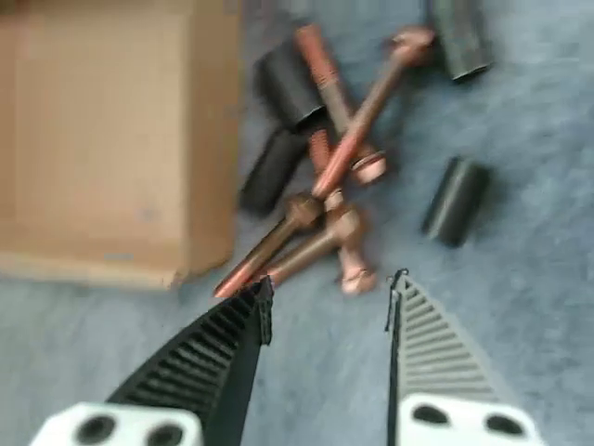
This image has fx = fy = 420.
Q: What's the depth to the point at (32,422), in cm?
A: 29.8
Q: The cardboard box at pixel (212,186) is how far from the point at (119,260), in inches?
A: 2.2
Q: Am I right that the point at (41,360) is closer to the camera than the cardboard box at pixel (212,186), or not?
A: No.
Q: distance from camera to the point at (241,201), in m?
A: 0.212
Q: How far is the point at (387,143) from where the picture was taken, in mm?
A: 189
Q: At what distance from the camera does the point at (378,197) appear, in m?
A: 0.194
